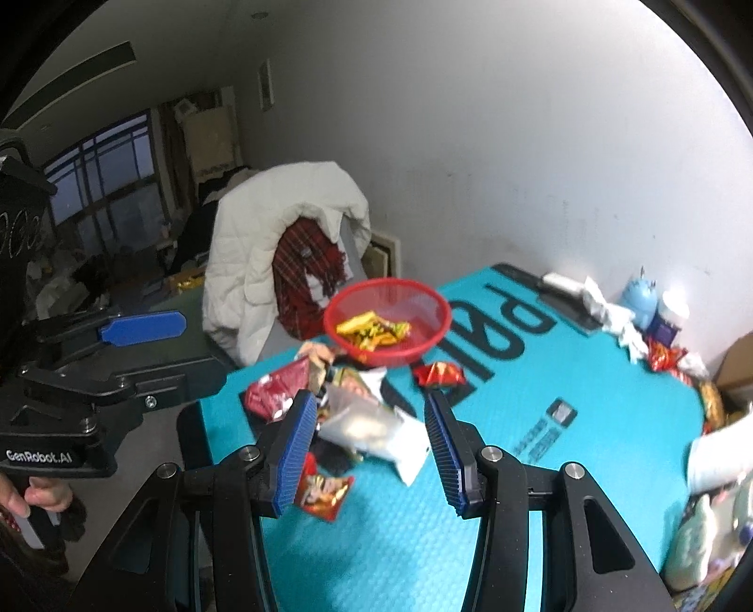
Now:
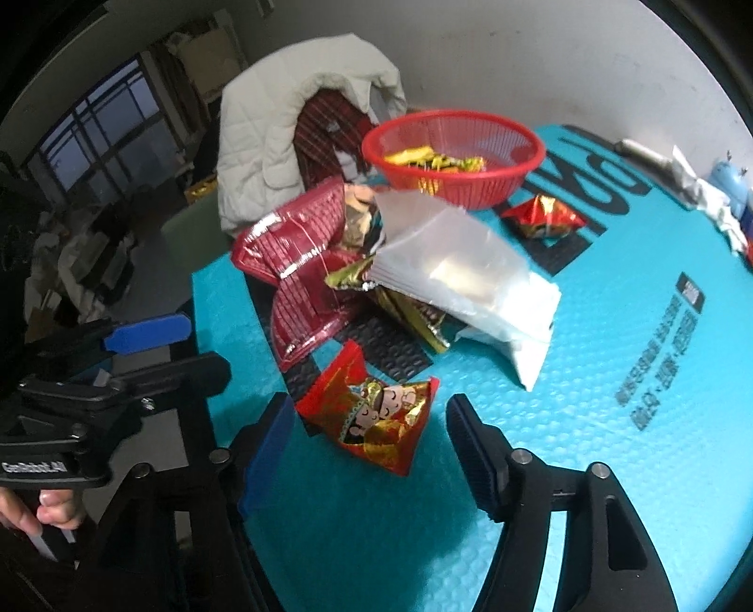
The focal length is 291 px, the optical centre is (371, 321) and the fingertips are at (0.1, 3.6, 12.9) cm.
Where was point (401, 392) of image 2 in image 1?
[334, 481]
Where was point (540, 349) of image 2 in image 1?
[416, 464]
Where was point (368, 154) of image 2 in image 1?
[326, 323]
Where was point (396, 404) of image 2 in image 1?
[331, 487]
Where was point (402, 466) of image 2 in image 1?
[333, 517]
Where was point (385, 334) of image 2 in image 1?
[328, 450]
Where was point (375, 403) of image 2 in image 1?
[320, 486]
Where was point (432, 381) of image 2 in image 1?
[350, 478]
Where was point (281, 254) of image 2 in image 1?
[272, 402]
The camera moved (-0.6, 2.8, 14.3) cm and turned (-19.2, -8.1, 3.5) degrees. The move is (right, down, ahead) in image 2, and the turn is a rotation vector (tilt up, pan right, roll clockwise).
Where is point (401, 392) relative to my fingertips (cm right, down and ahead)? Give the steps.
Same point in image 1: (334, 481)
Lens distortion: too large to triangulate
Depth ~ 13.9 cm
Right of the camera = (x - centre x) * depth / focal length = (401 - 371) * 13.9 / 291 = 1.4 cm
Down from the camera = (y - centre y) * depth / focal length = (392 - 321) * 13.9 / 291 = 3.4 cm
From the fingertips = (right, down, depth) - fingertips = (1.4, 3.4, 13.9) - (0.1, 3.6, 12.9) = (1.3, -0.2, 1.0) cm
Is that point where the fingertips would close? maybe
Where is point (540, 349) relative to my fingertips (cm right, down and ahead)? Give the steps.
Same point in image 1: (416, 464)
Lens distortion: too large to triangulate
Depth ~ 14.7 cm
Right of the camera ~ 9.7 cm
Down from the camera ~ 1.6 cm
From the fingertips = (right, down, depth) - fingertips = (9.7, 1.6, 14.7) - (0.1, 3.6, 12.9) = (9.6, -2.0, 1.8) cm
Is that point where the fingertips would close? no
